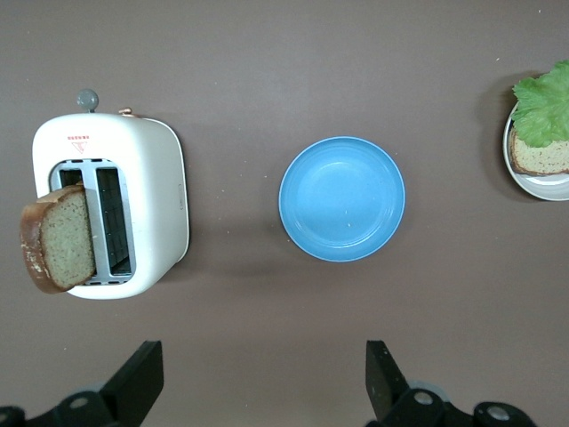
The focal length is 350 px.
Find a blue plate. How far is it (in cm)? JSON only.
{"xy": [342, 189], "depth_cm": 55.3}
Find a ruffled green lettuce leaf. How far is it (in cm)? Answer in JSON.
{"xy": [540, 117], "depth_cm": 50.6}
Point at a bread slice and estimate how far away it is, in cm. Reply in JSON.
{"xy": [54, 224], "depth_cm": 34.9}
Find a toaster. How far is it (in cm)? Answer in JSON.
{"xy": [125, 156], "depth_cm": 38.6}
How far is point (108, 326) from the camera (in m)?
0.599
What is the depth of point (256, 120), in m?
0.536
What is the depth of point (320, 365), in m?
0.623
